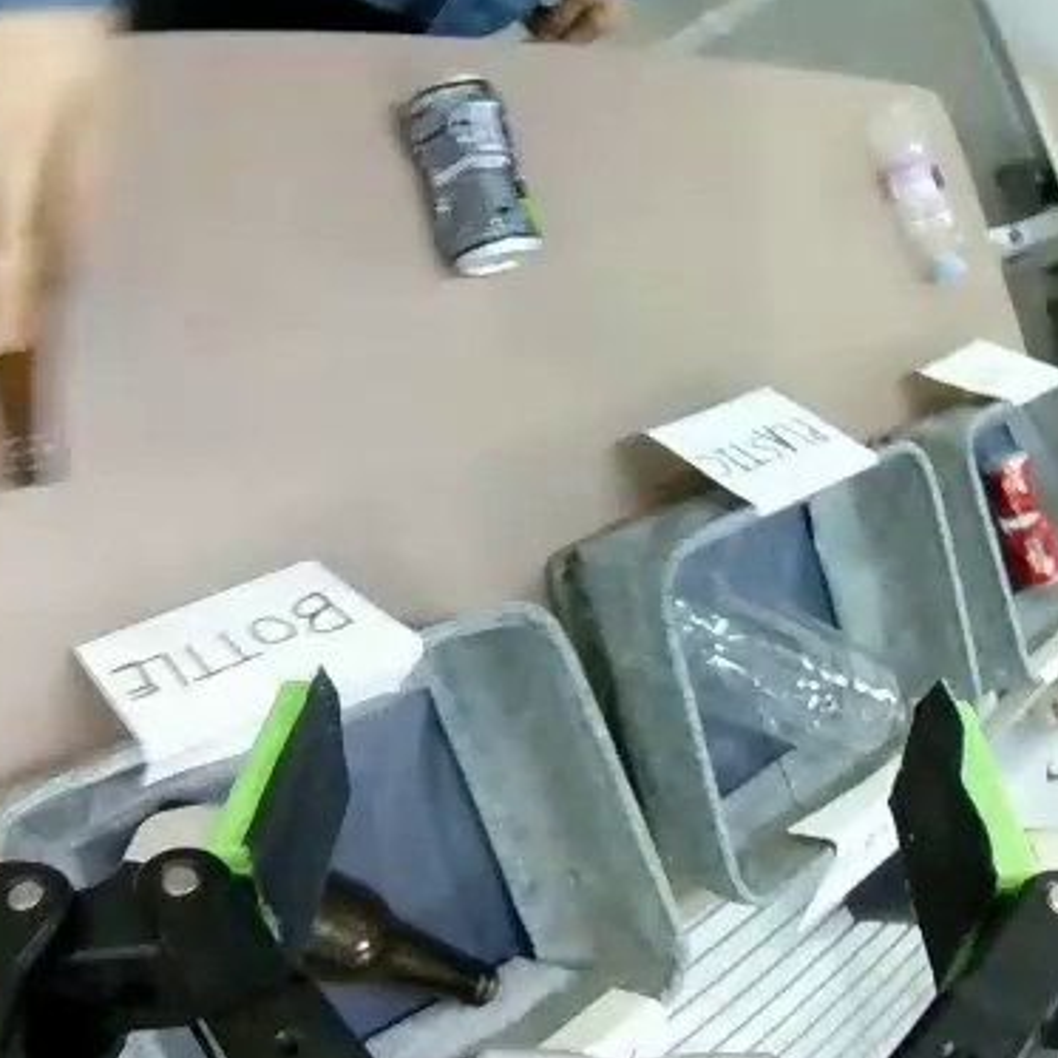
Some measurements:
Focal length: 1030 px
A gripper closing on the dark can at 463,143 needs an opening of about 2.1 inches.
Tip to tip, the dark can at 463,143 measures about 4.6 inches.
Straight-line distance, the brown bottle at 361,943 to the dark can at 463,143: 17.1 inches.
